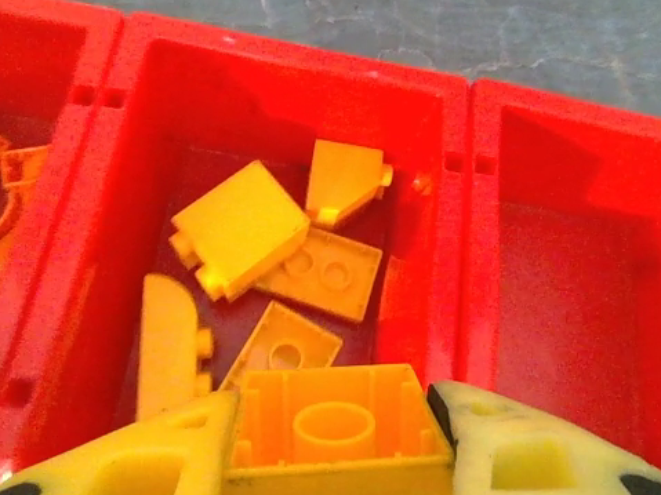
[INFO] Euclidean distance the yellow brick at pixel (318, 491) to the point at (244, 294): 16 cm
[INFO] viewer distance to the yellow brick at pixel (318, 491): 7 cm
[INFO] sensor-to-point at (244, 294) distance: 23 cm
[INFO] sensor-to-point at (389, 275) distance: 22 cm
